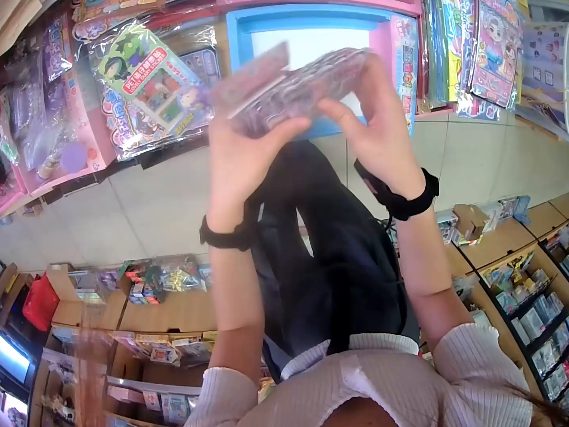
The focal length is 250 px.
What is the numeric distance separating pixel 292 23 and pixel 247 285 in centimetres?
32.2

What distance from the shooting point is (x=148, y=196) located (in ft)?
4.368

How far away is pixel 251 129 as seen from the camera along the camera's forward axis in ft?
0.625

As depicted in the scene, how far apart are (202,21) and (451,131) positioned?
54.56 inches

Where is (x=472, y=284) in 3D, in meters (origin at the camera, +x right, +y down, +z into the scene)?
(1.170, 0.447, 1.164)

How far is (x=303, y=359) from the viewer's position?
35.9cm

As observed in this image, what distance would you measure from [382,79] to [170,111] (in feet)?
0.761

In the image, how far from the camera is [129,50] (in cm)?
17.6

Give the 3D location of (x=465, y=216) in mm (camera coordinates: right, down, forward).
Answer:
(1148, 20, 1261)

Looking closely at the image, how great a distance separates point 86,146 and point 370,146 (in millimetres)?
334

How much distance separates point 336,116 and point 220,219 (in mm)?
147

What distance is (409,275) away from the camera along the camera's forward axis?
0.295 metres

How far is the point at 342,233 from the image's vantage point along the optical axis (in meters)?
0.536

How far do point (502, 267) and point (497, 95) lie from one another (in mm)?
1770

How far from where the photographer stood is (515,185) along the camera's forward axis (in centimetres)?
134.2

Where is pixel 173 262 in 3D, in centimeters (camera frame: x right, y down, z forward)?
(-63.0, 27.7, 128.3)

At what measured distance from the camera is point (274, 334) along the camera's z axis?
1.350 feet

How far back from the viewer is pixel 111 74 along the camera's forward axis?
186 mm
